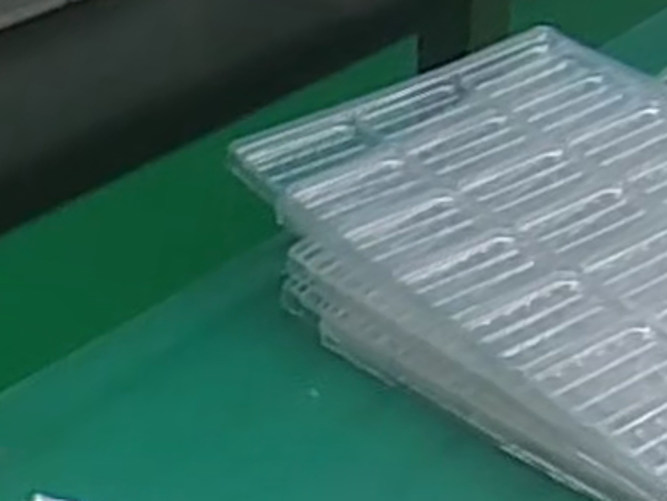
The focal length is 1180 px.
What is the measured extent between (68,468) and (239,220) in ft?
0.674

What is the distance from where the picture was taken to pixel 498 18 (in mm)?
700

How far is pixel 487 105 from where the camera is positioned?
2.166ft

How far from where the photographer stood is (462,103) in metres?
0.662

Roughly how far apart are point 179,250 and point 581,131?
23.2cm

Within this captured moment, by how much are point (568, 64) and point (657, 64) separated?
0.183 m

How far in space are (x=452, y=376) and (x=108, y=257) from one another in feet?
0.709

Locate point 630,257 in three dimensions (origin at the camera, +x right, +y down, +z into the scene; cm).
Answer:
(13.8, 0.3, 54.9)

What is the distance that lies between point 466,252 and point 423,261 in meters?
0.024

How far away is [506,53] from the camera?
0.698 meters

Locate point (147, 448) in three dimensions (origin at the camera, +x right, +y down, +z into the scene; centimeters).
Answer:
(-8.7, 9.3, 55.2)

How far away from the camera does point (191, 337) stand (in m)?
0.611

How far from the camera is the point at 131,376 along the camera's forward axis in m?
0.590

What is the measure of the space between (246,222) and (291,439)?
18.4 cm

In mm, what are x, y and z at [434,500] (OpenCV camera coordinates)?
(44, 110, 512)

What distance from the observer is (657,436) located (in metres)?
0.441

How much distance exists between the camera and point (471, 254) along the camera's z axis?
0.553 metres

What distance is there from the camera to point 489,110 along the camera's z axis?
0.656 metres
